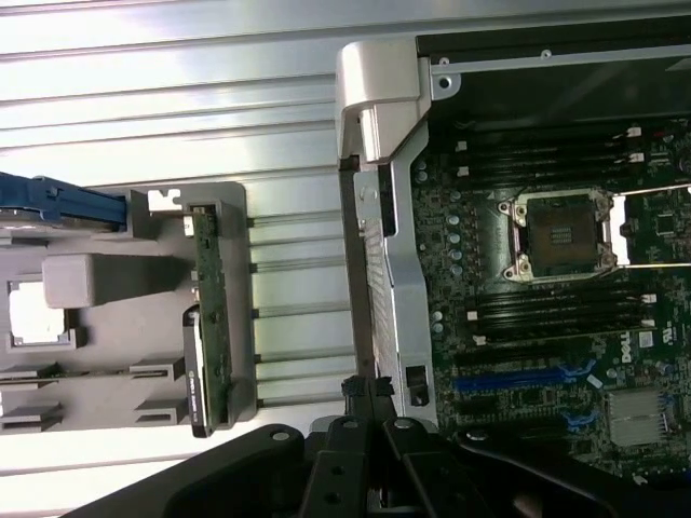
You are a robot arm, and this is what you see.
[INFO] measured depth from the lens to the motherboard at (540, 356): 35.5 centimetres
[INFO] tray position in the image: (103, 281)
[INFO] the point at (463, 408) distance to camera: 35.6 centimetres
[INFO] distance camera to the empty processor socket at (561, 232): 35.4 centimetres
